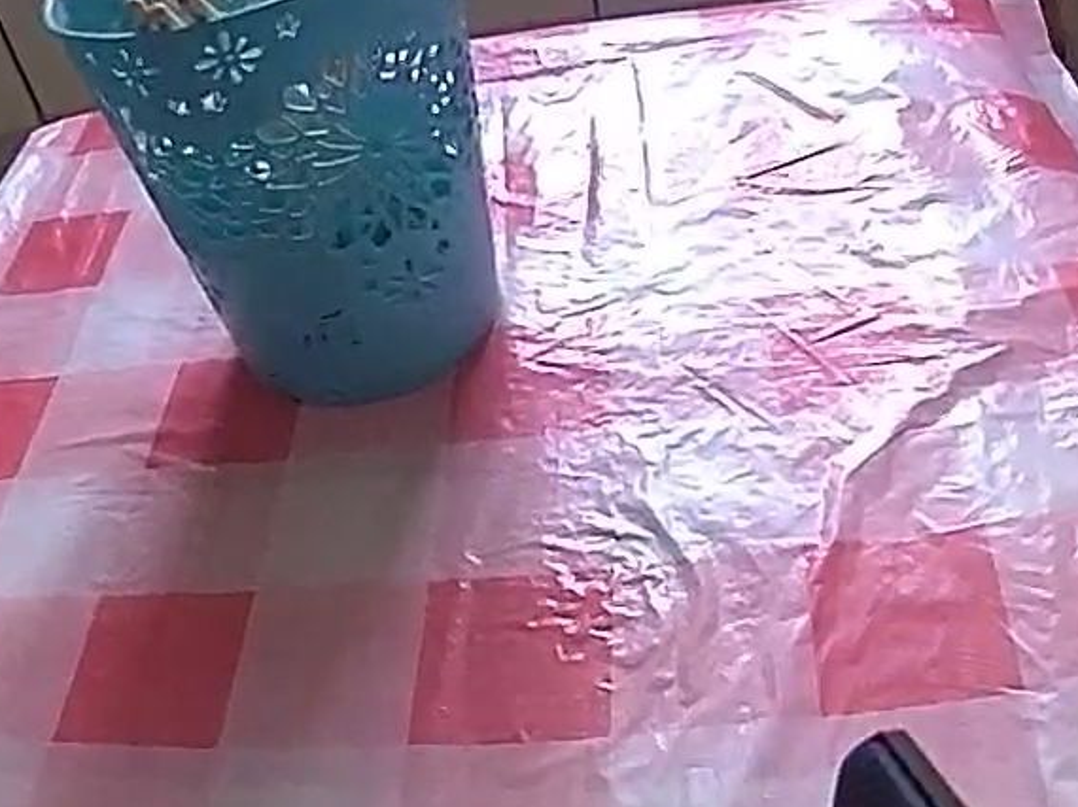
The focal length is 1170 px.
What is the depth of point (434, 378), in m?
0.411
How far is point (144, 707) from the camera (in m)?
0.339
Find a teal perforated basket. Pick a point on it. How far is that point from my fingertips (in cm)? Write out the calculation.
Where the fingertips would meet: pixel (375, 752), depth: about 12.9 cm
Teal perforated basket: pixel (295, 133), depth: about 32.7 cm
Forward = object depth - fingertip depth = 32.7 - 12.9 = 19.8 cm
Right of the fingertips: about -2.1 cm
Down from the fingertips: about -12.2 cm
Straight-line distance = sqrt(forward^2 + right^2 + down^2) = sqrt(19.8^2 + (-2.1)^2 + (-12.2)^2) = 23.4 cm
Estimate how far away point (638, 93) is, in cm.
50.4
